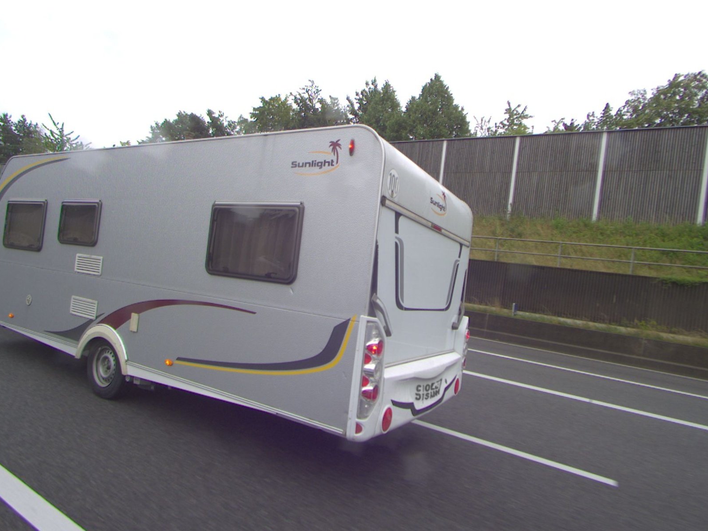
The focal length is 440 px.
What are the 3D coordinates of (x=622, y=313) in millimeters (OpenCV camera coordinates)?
(9516, 1629, 15435)

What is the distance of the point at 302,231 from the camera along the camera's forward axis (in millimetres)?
3183

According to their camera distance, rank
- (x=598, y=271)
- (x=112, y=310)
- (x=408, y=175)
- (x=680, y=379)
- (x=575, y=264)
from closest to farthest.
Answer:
(x=408, y=175) → (x=112, y=310) → (x=680, y=379) → (x=598, y=271) → (x=575, y=264)

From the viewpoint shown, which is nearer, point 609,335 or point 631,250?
point 609,335

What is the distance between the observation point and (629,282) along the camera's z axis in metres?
15.4

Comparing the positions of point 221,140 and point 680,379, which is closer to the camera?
point 221,140

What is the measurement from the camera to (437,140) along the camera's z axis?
8.83ft

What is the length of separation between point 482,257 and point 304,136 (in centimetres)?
155

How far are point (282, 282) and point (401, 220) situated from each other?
1.00 metres

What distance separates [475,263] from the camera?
252cm

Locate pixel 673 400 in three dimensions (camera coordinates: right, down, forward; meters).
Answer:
(6.31, 2.56, 8.57)

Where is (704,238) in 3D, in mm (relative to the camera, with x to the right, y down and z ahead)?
(13844, -1033, 17278)

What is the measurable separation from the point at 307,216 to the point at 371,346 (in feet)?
3.37

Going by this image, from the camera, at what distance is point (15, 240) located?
21.1 feet

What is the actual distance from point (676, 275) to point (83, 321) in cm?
1798

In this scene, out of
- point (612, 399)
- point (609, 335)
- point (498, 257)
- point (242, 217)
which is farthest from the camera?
point (609, 335)

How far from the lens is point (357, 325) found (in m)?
2.84

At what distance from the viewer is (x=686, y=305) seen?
14501 millimetres

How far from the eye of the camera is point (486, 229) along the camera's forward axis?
2.50m

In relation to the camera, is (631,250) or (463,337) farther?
(631,250)

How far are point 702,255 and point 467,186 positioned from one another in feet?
61.1

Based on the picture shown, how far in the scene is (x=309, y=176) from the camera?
3196 millimetres

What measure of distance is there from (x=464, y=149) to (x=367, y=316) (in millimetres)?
1149
